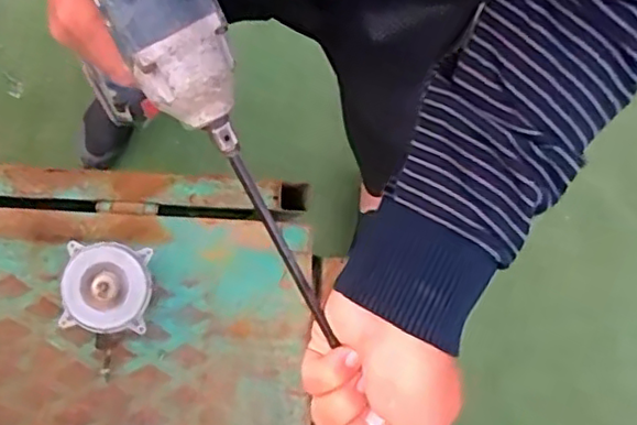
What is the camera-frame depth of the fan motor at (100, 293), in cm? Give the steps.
Opposite edges: (59, 287), (152, 287)
Actual size across the view ≈ 10.8 cm
Apparent size = 152 - 59 = 93 px
Focal length ≈ 680 px
Distance = focal length * actual size / apparent size = 680 * 10.8 / 93 = 79.0 cm
